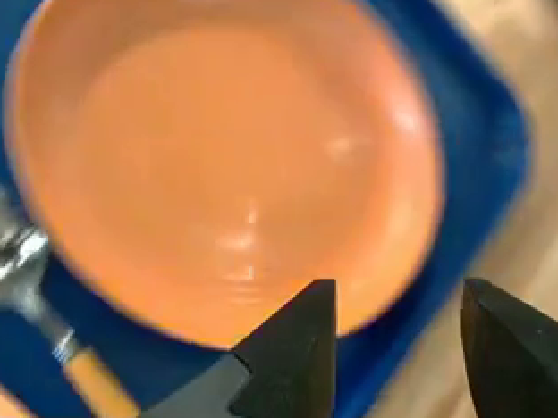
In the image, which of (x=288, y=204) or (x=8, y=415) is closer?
(x=8, y=415)

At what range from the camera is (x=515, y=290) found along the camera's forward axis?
0.42 meters

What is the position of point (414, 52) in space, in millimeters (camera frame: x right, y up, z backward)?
(109, 126, -454)

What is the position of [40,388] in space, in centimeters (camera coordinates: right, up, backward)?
(-11.0, -8.4, -28.6)

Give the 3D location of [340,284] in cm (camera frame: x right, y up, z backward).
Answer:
(3.7, -4.5, -34.4)

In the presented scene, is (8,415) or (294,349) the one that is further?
(8,415)

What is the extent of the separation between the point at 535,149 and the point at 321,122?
0.710ft

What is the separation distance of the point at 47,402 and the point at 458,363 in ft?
0.82

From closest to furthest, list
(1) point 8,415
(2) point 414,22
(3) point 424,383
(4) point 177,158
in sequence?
(1) point 8,415
(4) point 177,158
(3) point 424,383
(2) point 414,22

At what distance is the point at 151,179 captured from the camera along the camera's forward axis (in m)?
0.33

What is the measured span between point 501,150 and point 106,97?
0.30 meters

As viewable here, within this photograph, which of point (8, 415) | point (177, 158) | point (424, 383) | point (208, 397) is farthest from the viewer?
point (424, 383)

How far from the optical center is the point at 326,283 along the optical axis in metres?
0.11

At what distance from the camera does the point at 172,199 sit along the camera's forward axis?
1.077 feet

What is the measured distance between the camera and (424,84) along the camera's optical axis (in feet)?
1.47

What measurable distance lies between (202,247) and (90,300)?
0.205ft

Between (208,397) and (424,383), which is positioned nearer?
(208,397)

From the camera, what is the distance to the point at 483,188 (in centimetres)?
43.8

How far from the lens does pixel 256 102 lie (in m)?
0.37

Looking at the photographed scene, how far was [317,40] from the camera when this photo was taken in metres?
0.39

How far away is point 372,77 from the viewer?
0.39 metres

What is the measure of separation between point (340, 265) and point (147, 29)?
7.07 inches

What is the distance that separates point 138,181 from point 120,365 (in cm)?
9.6
